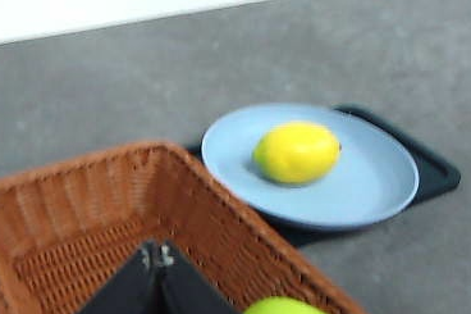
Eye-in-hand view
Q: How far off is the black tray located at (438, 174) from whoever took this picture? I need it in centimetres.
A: 57.8 centimetres.
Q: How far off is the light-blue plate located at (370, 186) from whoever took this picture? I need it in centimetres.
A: 55.3 centimetres.
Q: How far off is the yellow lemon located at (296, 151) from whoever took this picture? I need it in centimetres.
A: 52.4 centimetres.
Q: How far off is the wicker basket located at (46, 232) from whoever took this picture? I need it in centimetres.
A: 46.9 centimetres.
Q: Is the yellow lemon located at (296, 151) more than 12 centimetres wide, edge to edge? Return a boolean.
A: False
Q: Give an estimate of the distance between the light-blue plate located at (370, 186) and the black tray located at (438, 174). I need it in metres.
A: 0.080 metres.
